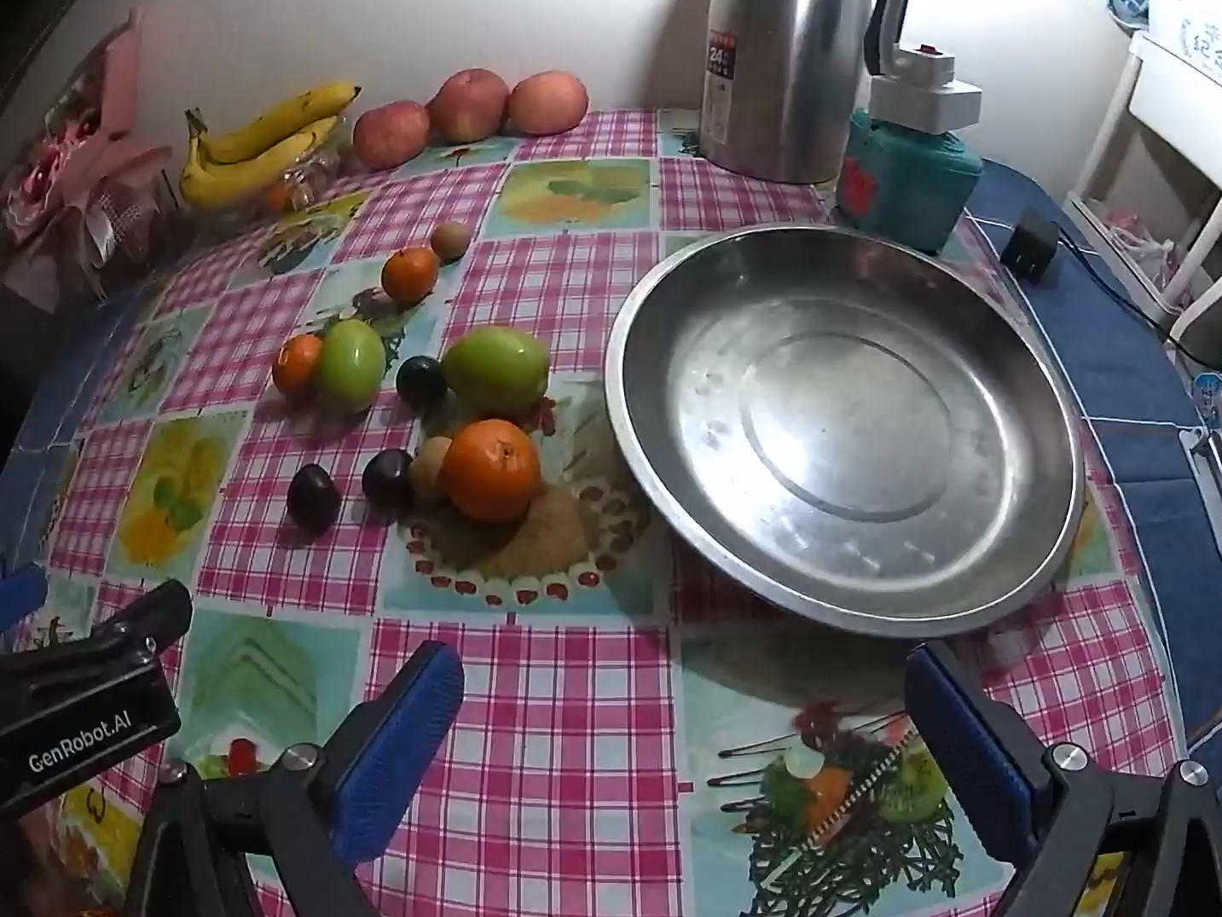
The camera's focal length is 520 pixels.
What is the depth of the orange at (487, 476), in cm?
20.1
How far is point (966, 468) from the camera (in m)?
0.233
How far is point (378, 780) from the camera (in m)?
0.064
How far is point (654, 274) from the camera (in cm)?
23.8
